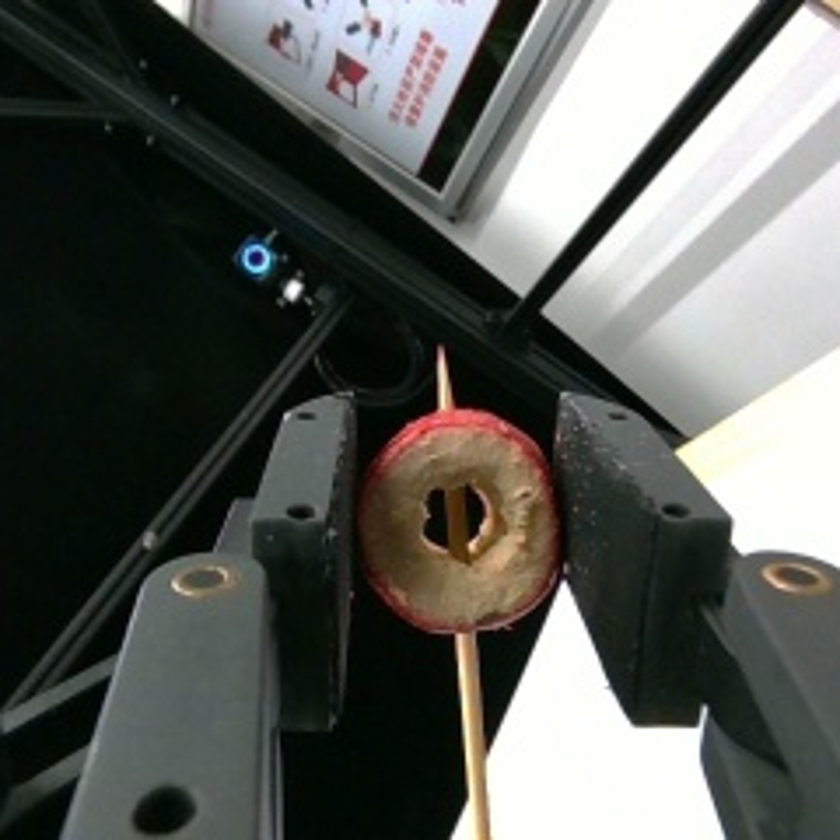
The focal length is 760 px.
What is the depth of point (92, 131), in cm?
153.5
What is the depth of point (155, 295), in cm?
151.9
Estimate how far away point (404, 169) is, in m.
1.768
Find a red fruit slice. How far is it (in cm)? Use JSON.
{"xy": [456, 449], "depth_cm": 10.8}
